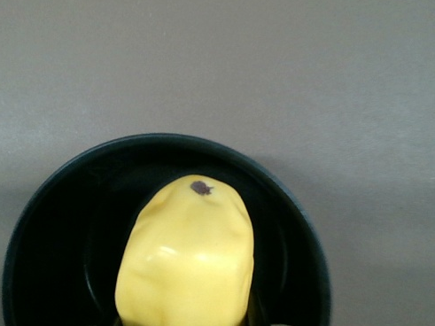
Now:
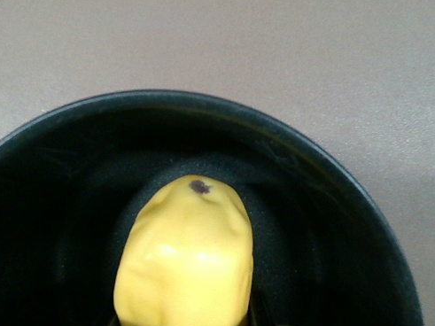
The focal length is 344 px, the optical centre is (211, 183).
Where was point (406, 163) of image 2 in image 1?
[348, 176]
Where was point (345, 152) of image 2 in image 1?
[303, 167]
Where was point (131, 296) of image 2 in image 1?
moved
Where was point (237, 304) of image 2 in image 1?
moved
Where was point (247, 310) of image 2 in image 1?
on the gripper
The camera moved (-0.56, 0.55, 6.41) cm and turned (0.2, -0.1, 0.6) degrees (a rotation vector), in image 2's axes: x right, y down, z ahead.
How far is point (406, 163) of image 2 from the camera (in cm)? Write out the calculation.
Match in image 1: (348, 176)
Lens distortion: small
Without the rotation = (348, 176) rotated by (-0.2, 0.1, -0.6) degrees = (349, 176)
Disparity in x = 349 − 406 = -57 px
Pixels from centre = 349 − 211 = 138 px
Depth = (focal length × move right − pixels from centre × move ahead) / disparity = (344 × (-0.56) − 138 × 6.41) / (-57) = (-192.64 − 884.58) / (-57) = -1077.22 / (-57) = 18.9 cm
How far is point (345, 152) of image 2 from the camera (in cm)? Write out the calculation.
Match in image 1: (303, 167)
Lens distortion: small
Without the rotation = (303, 167) rotated by (-0.2, 0.1, -0.6) degrees = (303, 167)
Disparity in x = 303 − 345 = -42 px
Pixels from centre = 303 − 211 = 92 px
Depth = (focal length × move right − pixels from centre × move ahead) / disparity = (344 × (-0.56) − 92 × 6.41) / (-42) = (-192.64 − 589.72) / (-42) = -782.36 / (-42) = 18.6 cm
